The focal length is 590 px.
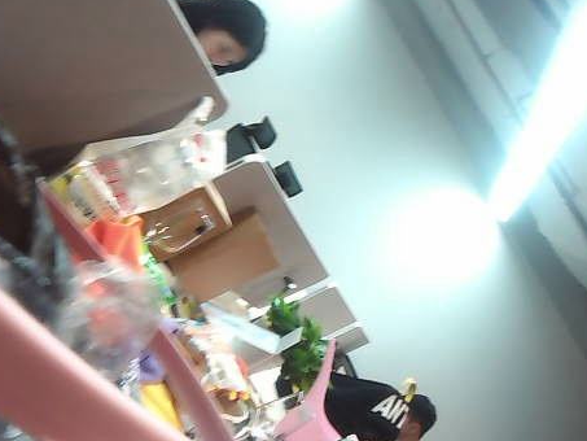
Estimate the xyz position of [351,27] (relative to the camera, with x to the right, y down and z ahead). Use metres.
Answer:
(0.537, -1.761, 5.525)

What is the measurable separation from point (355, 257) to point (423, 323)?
2.566ft

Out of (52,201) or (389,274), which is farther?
(389,274)

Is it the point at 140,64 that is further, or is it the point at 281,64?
the point at 281,64

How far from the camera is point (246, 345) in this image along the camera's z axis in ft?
4.65

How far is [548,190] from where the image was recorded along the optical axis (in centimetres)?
431.3

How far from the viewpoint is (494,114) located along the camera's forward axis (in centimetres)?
497.3

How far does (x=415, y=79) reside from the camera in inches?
212.10

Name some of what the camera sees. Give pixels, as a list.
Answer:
- pink ring lid (36, 374)

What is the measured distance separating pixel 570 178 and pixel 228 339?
10.540ft

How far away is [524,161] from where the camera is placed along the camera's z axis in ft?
14.21

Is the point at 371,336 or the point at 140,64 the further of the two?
the point at 371,336

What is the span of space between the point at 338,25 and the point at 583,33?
112.97 inches

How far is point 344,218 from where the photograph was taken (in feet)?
16.55

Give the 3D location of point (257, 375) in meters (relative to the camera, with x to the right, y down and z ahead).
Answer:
(-0.107, 0.456, 1.708)

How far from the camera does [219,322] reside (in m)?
1.41

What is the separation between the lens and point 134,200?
3.028ft

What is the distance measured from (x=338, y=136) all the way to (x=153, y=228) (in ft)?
14.23
